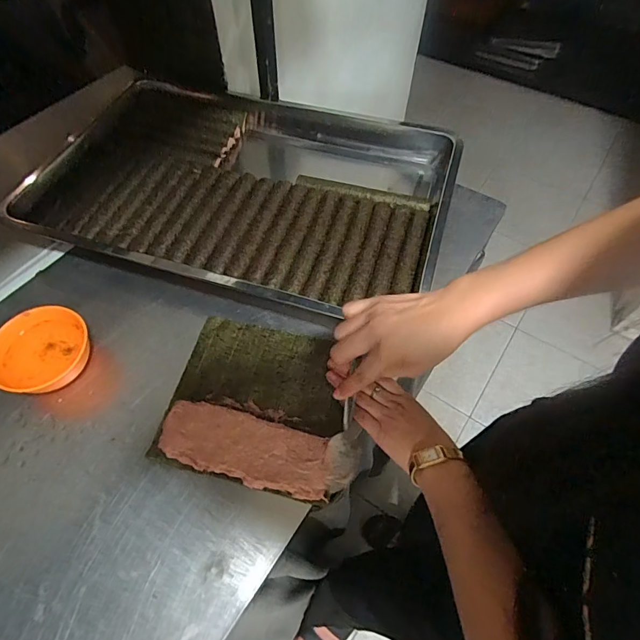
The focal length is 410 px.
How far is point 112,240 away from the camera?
1.812 feet

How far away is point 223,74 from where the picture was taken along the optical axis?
72.1 centimetres

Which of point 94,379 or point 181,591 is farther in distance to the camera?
point 94,379

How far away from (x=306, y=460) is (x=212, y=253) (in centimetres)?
29.9

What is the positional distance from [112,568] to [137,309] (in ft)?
0.967

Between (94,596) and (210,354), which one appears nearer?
(94,596)

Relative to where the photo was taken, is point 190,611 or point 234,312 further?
point 234,312

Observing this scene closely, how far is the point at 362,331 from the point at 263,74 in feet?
1.881

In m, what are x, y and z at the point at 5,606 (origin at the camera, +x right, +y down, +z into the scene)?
(-0.281, 0.256, 0.353)

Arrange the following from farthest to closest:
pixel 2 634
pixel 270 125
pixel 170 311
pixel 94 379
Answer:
pixel 270 125
pixel 170 311
pixel 94 379
pixel 2 634

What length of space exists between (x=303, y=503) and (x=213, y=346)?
20.9 centimetres

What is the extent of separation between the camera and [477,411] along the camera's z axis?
4.261 feet

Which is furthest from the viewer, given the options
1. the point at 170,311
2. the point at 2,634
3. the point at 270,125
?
the point at 270,125

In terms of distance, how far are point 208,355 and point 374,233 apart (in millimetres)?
274

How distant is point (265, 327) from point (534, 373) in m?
1.131

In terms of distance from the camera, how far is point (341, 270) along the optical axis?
52.6 cm

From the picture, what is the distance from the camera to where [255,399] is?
45.5 centimetres

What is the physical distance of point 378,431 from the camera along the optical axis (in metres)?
0.437

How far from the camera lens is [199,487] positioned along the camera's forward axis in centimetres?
41.3

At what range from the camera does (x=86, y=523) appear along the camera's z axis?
0.393m

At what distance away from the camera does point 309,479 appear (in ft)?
1.332

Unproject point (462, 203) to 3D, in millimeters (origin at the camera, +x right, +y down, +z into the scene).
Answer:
(220, -179, 640)

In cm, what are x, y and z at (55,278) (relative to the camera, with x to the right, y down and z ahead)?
(-36.1, -5.6, 54.8)
